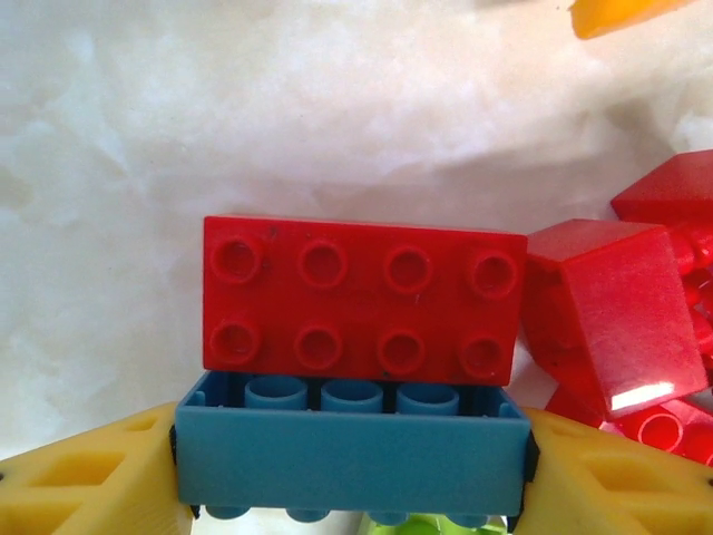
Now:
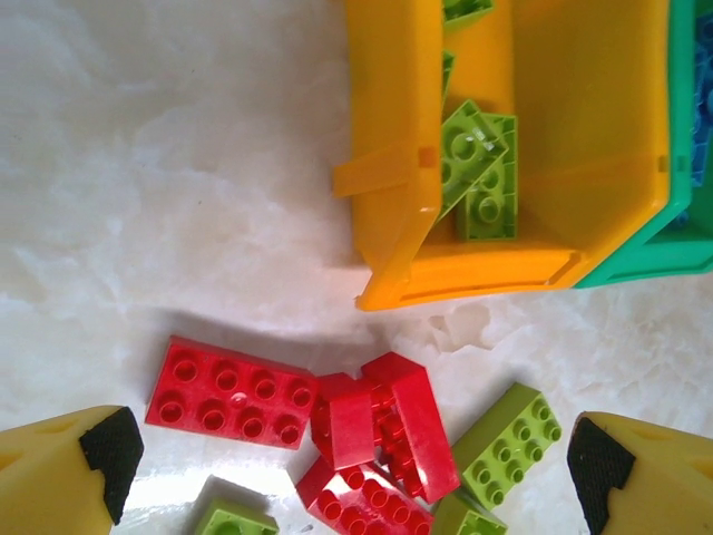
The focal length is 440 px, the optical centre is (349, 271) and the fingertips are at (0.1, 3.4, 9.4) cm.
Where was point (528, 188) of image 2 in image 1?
out of view
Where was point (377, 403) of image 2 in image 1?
[687, 254]
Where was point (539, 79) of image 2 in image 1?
out of view
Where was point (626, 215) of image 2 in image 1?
out of view
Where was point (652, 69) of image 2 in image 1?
out of view
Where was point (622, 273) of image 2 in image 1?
out of view
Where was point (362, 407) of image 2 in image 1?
[652, 266]
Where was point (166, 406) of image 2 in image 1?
[223, 331]
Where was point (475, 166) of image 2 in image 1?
out of view
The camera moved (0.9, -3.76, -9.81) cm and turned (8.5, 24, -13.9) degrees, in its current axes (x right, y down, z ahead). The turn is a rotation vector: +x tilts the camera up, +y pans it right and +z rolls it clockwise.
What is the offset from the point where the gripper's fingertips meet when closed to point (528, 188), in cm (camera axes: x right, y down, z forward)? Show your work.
Match in image 1: out of view, so can't triangulate
Estimated depth ≈ 23.5 cm
Right of the camera = (x - centre x) · depth / focal length = (528 - 349) · 23.5 / 440 = 9.6 cm
Down from the camera = (y - centre y) · depth / focal length = (188 - 271) · 23.5 / 440 = -4.4 cm
From the fingertips = (right, down, depth) - fingertips = (9.6, -4.4, 23.5) - (0.1, 3.4, 9.4) = (9.5, -7.8, 14.1) cm
Is that point where the fingertips would close? no
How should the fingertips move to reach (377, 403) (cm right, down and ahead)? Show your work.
Match in image 1: (687, 254)
Lens distortion: small
With the camera's turn undone = (687, 254) rotated by (-8.5, -24, 13.9) degrees = (447, 365)
Parallax in x = 447 - 377 = 70 px
Pixels from centre = 447 - 349 = 98 px
Depth = (focal length · move right - pixels from centre · move ahead) / parallax = (440 · 0.9 - 98 · (-9.81)) / 70 = (396 - (-961.38)) / 70 = 1357.38 / 70 = 19.4 cm
Right of the camera = (x - centre x) · depth / focal length = (377 - 349) · 19.4 / 440 = 1.2 cm
Down from the camera = (y - centre y) · depth / focal length = (403 - 271) · 19.4 / 440 = 5.8 cm
From the fingertips = (right, down, depth) - fingertips = (1.2, 5.8, 19.4) - (0.1, 3.4, 9.4) = (1.1, 2.4, 10.0) cm
Is that point where the fingertips would close? no
